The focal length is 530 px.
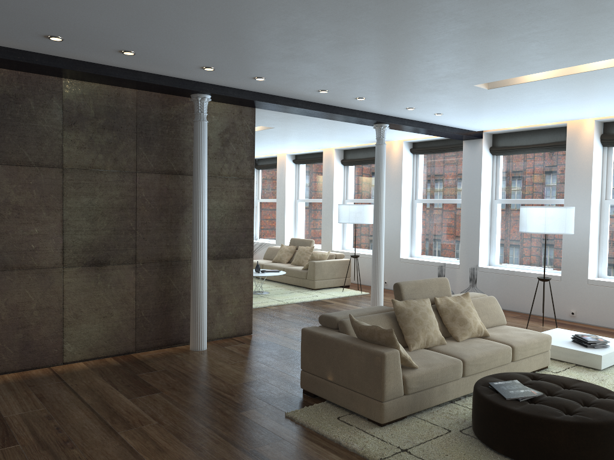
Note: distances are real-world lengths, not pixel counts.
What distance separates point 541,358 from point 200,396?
11.2ft

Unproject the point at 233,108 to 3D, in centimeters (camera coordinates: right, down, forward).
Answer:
(-90, -150, 654)

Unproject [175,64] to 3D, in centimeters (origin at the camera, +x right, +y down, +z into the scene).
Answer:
(-125, -158, 507)

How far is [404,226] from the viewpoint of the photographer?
35.0ft

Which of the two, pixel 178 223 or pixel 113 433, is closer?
pixel 113 433

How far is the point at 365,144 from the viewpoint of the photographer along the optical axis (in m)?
11.4

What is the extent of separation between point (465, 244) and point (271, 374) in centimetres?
540

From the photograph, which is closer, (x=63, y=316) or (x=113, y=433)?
(x=113, y=433)

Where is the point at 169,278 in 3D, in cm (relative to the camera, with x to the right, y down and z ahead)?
(-158, 56, 611)

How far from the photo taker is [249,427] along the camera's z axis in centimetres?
397

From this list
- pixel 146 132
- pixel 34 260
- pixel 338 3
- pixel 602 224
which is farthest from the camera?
pixel 602 224

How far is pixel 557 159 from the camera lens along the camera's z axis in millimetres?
8522

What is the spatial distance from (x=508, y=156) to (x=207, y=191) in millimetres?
5518

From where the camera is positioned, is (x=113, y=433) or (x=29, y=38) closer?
(x=113, y=433)

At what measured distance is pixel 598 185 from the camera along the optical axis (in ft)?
25.9

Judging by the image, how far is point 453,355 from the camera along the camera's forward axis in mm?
4678

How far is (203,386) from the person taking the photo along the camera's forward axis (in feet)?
16.0

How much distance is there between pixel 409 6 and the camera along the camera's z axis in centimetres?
351

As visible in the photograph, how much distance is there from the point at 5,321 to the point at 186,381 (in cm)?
183

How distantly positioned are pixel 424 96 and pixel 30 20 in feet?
13.7

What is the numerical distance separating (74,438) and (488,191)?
25.3 ft

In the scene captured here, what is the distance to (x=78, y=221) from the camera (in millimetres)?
5457

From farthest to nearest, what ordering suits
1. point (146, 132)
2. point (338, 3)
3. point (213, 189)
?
1. point (213, 189)
2. point (146, 132)
3. point (338, 3)
